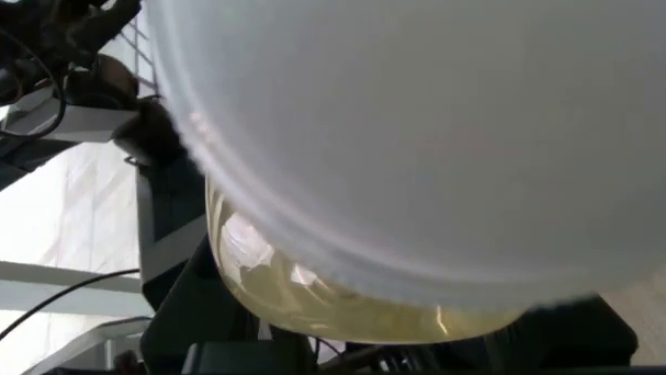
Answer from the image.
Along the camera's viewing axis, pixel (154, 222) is 485 mm out.
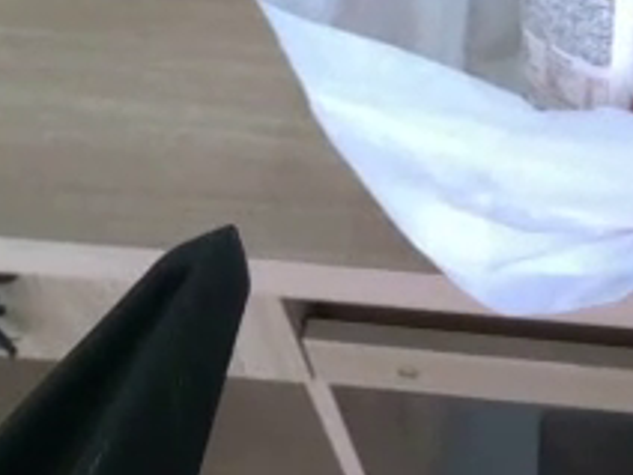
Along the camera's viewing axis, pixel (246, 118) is 503 mm out.
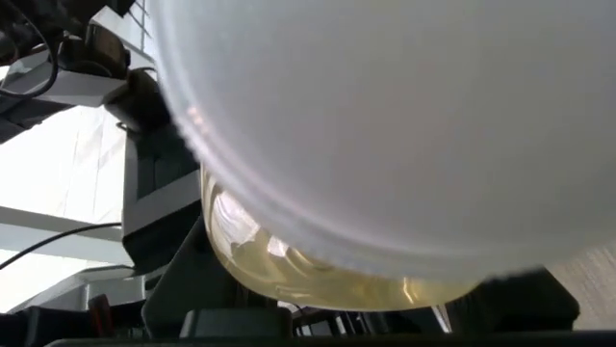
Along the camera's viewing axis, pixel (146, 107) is 481 mm out.
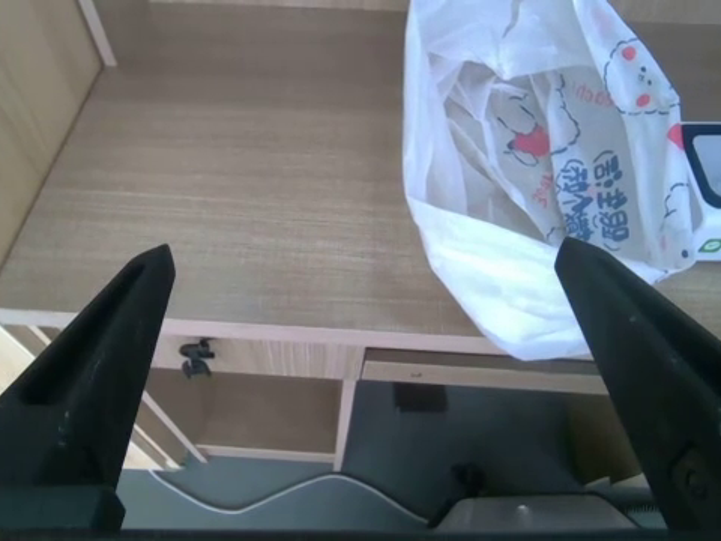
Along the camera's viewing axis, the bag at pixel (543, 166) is 516 mm out.
